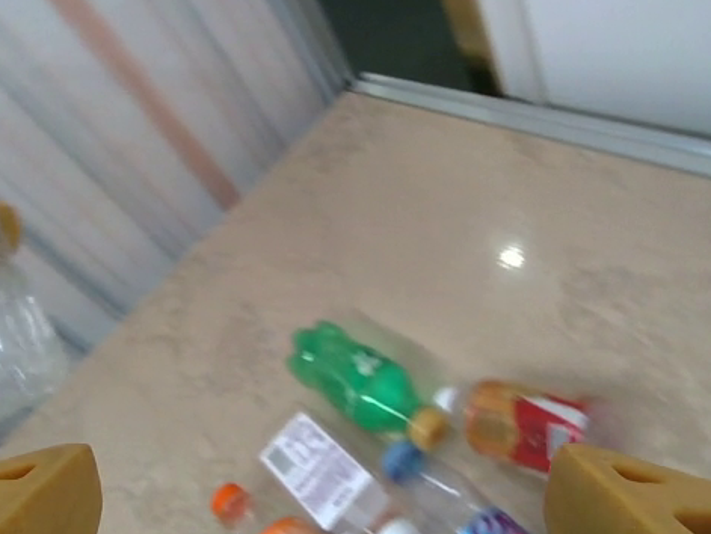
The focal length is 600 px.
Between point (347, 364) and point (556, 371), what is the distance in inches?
6.62

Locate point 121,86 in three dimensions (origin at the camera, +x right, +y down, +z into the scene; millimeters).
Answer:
(-291, -224, 717)

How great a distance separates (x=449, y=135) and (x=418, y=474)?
414mm

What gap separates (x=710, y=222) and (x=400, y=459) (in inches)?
12.85

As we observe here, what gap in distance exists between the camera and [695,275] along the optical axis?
0.491 meters

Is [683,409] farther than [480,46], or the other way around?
[480,46]

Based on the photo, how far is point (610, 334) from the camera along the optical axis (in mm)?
490

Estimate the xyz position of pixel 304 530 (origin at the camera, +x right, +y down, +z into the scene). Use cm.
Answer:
(-3.9, 19.7, 44.4)

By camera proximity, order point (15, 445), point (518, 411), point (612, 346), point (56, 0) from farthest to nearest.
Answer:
1. point (15, 445)
2. point (56, 0)
3. point (612, 346)
4. point (518, 411)

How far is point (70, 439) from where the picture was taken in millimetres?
668

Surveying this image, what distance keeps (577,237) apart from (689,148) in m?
0.138

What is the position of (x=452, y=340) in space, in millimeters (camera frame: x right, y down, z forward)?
(87, 66, 546)

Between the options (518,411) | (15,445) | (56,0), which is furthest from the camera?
(15,445)

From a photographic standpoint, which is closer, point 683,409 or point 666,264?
point 683,409

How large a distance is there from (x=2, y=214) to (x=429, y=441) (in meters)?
0.331

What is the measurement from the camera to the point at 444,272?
0.596m

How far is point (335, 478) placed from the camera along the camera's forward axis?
463 mm

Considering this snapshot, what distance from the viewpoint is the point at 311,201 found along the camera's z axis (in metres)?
0.748

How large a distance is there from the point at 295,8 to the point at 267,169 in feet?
0.739

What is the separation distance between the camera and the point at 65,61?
2.181ft

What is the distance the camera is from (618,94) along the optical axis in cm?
68.2

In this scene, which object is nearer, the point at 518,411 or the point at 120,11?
the point at 518,411

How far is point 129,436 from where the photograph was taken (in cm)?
63.4
